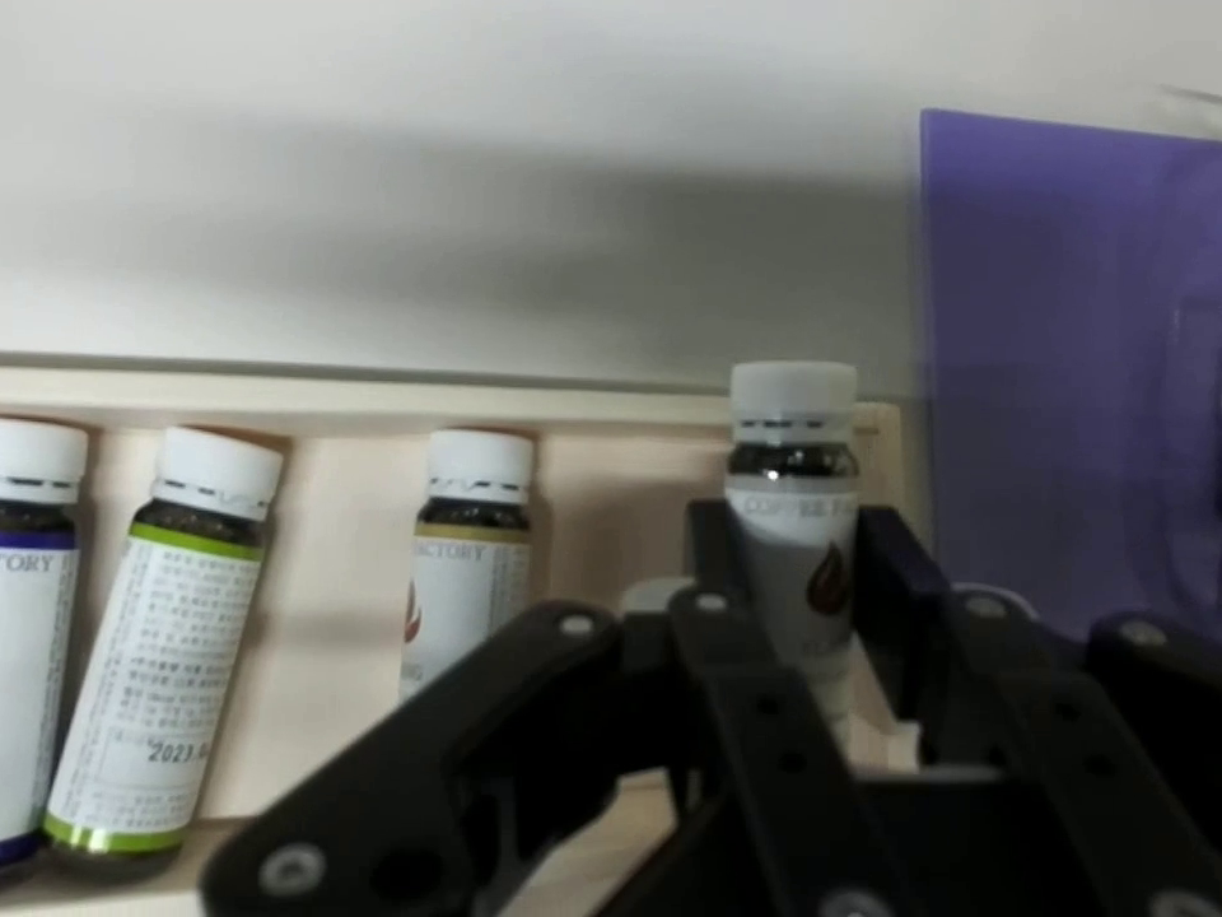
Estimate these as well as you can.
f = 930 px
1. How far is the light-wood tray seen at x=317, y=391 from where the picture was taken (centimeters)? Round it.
Approximately 19 centimeters
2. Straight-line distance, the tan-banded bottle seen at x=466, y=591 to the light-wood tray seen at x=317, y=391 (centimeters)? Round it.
Approximately 5 centimeters
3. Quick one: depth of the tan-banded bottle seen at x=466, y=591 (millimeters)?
Approximately 184 millimeters
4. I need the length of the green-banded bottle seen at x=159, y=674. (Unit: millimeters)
Approximately 77 millimeters
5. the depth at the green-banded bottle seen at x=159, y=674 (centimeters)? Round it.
Approximately 17 centimeters
